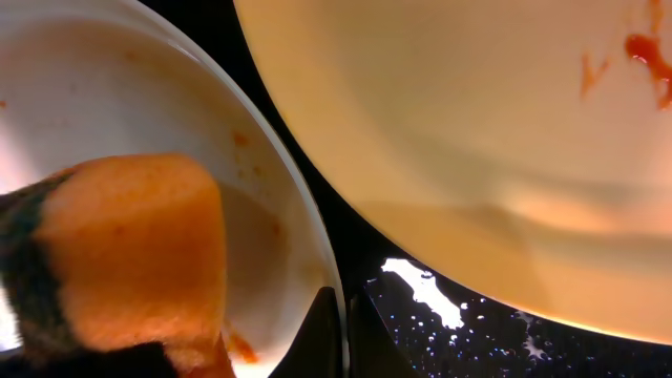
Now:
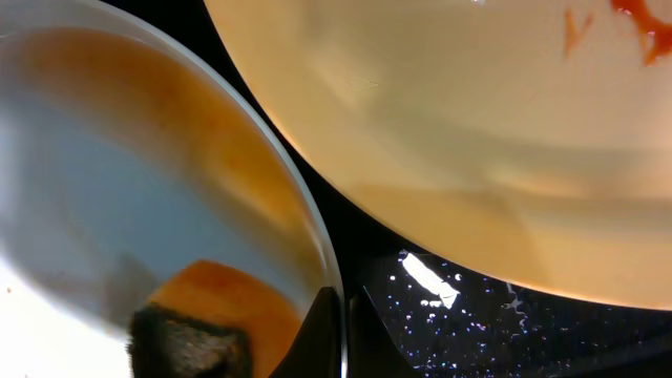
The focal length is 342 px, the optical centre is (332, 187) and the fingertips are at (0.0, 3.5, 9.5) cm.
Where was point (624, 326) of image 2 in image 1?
[651, 357]
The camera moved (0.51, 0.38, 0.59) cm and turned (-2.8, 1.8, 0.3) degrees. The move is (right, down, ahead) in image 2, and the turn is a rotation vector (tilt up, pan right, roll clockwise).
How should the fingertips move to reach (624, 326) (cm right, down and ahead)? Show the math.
Match in image 1: (651, 357)
Lens distortion: small
With the camera's turn undone = (651, 357) rotated by (2.8, -1.8, -0.3) degrees = (626, 331)
Parallax in y = 331 - 326 = 5 px, too small to triangulate
Depth by eye ≈ 9.4 cm
Right of the camera = (x - centre x) × depth / focal length = (624 - 332) × 9.4 / 342 = 8.0 cm
Down from the camera = (y - centre y) × depth / focal length = (326 - 187) × 9.4 / 342 = 3.8 cm
From the fingertips = (right, down, depth) - fingertips = (8.0, 3.8, 9.4) - (0.0, 3.5, 9.5) = (8.0, 0.3, -0.1) cm
Is that point where the fingertips would close? no
